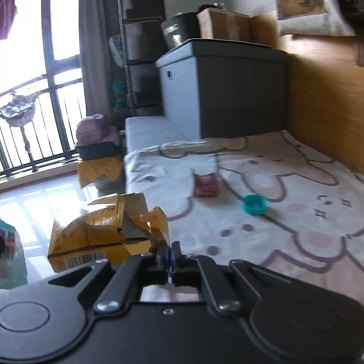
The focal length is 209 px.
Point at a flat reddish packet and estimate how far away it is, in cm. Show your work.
Position in the image: (205, 183)
Endpoints: (193, 185), (219, 184)
Apparent span = √((219 − 193)² + (185 − 184)²) = 26 px
Physical span ≈ 5.4 cm
Distance from the camera = focal length × physical span ÷ apparent span = 209 × 5.4 ÷ 26 = 43.4 cm
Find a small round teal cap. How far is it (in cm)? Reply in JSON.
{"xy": [254, 204], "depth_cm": 39.2}
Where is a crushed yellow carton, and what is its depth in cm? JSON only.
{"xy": [107, 230], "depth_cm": 13.8}
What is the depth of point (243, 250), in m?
0.304
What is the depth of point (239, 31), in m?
0.680
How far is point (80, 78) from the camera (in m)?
1.638
